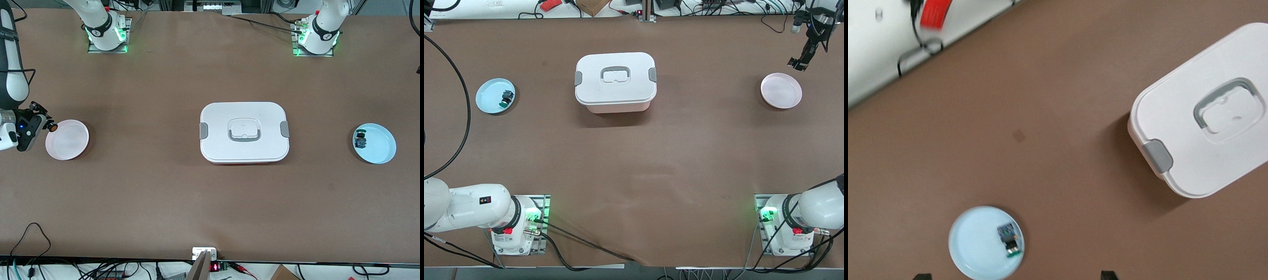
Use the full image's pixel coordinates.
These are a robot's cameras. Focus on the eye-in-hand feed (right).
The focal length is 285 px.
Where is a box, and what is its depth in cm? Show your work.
Pixel: (1209, 137)
Opposite edges: (1187, 61), (1254, 168)
Apparent size = √((1254 − 1187)² + (168 − 61)²) = 126 px
Real size ≈ 23.6 cm
Distance = focal length × real size / apparent size = 285 × 23.6 / 126 = 53.4 cm
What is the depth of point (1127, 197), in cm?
68.9
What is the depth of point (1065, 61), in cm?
69.3
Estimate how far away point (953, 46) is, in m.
0.71
